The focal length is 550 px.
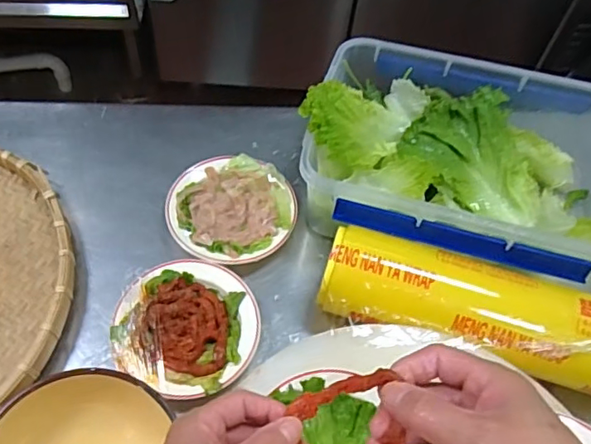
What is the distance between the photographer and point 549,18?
1.68 m

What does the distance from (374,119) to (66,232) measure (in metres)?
0.38

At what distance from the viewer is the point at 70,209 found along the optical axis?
2.193ft

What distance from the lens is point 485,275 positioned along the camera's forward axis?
56.1cm

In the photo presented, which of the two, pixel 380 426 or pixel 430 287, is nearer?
pixel 380 426

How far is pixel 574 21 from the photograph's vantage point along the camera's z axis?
1.47m

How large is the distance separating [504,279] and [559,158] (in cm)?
22.7

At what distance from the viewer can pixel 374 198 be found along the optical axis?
1.914ft

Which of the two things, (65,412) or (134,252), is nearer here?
(65,412)

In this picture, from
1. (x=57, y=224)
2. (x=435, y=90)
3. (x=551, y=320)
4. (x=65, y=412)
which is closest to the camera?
(x=65, y=412)

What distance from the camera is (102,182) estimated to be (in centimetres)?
69.5

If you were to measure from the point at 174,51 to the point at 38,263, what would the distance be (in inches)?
41.91

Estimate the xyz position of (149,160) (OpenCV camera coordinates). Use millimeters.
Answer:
(-193, -81, 717)

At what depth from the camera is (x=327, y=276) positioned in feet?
1.82

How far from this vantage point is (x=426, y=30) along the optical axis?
1.91 metres

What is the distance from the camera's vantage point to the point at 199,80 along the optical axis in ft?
5.51

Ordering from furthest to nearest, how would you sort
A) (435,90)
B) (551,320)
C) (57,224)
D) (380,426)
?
1. (435,90)
2. (57,224)
3. (551,320)
4. (380,426)

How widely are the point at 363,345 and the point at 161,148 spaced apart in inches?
14.80

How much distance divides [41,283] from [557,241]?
1.819 ft

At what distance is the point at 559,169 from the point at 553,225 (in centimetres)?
7.0

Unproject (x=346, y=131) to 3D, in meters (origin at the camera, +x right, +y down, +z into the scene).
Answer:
(0.055, -0.100, 0.629)

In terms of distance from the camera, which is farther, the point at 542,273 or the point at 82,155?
the point at 82,155

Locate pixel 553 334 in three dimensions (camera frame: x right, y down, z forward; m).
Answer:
(0.243, 0.108, 0.547)
